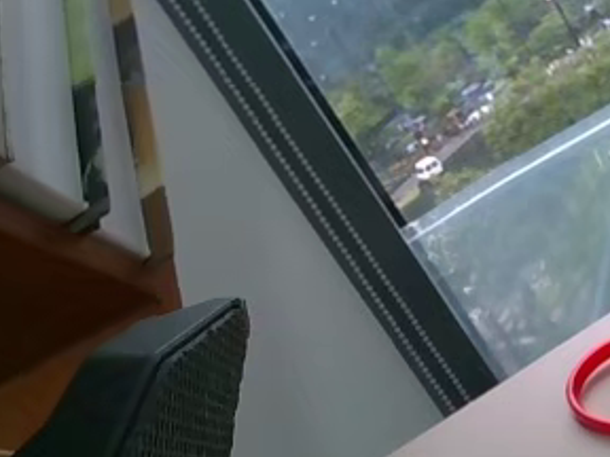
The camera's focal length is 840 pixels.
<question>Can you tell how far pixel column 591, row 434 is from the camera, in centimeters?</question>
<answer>Somewhere near 40.9 centimeters.</answer>
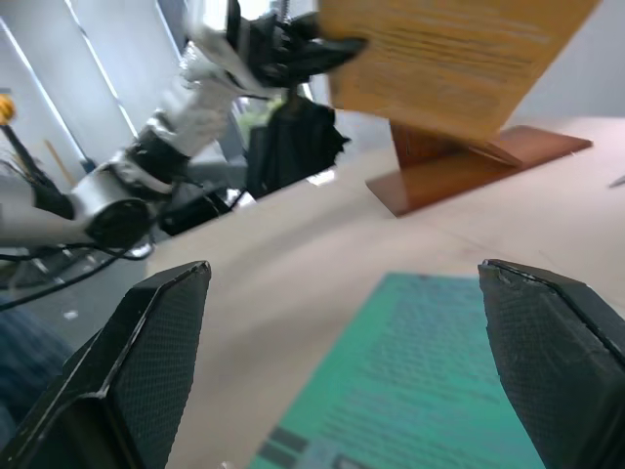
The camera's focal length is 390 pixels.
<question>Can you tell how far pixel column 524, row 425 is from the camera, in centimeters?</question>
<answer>Somewhere near 7.7 centimeters.</answer>
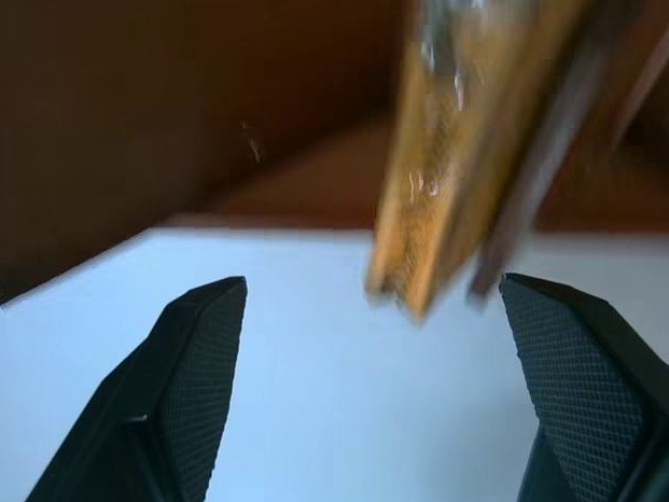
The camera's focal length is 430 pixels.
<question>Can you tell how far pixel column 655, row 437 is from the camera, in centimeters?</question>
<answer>Somewhere near 5.9 centimeters.</answer>
